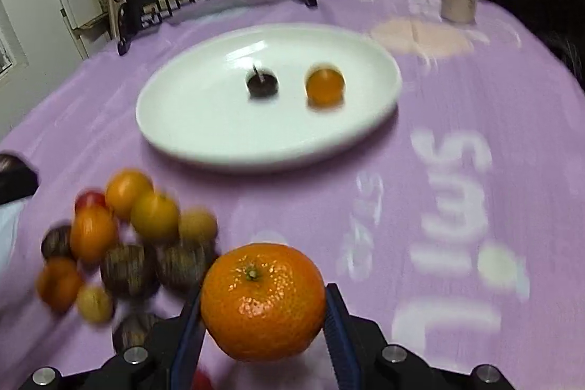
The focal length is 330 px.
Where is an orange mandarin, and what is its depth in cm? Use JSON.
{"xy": [263, 301], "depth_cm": 9.9}
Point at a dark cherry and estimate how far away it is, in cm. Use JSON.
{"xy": [262, 84], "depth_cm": 29.7}
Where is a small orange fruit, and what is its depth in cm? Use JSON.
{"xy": [325, 85], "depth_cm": 26.5}
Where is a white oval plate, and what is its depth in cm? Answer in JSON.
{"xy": [196, 129], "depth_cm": 29.2}
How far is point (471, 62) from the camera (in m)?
0.32
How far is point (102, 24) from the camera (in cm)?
130.0
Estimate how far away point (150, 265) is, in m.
0.19
